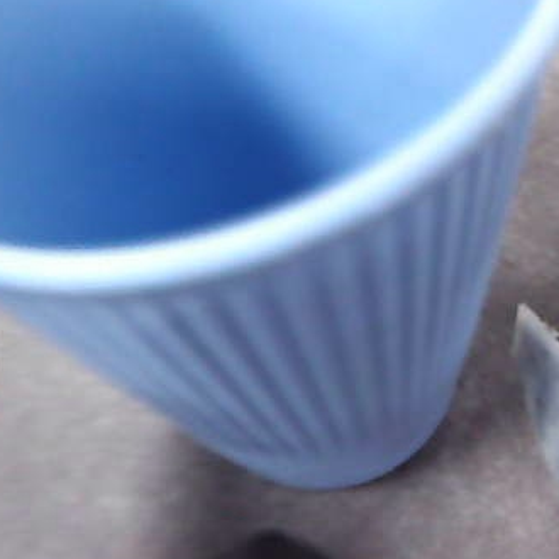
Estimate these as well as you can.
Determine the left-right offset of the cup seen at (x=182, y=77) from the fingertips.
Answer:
14 millimeters left
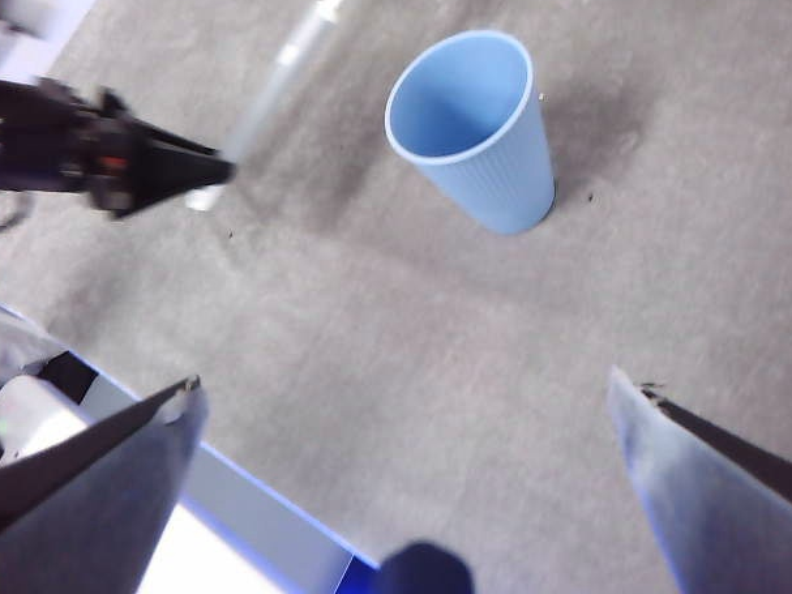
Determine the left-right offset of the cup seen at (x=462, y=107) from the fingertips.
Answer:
31 millimeters right
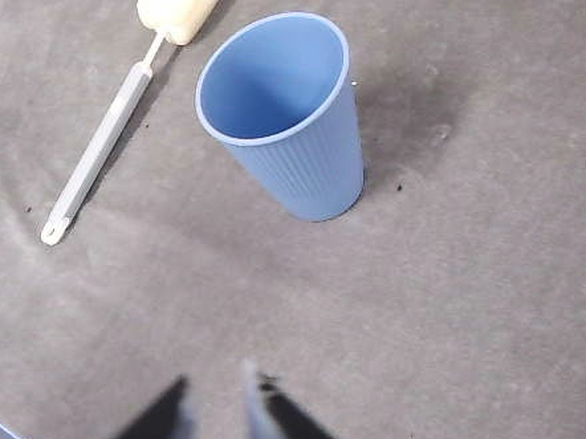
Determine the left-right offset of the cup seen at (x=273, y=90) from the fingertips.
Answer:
31 millimeters right
